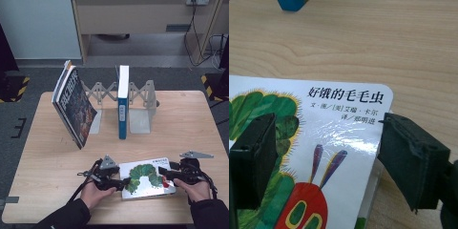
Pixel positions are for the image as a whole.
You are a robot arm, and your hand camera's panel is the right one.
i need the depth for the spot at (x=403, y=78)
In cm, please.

Roughly 16.4 centimeters.

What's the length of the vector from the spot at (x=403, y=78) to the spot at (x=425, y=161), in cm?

Roughly 10.5 centimeters.

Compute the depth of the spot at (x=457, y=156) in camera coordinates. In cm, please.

Roughly 13.0 centimeters.

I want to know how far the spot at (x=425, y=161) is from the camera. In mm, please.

Roughly 70 millimeters.

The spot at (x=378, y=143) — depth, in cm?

Roughly 9.9 centimeters.

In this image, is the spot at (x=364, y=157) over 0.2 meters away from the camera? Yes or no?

No.

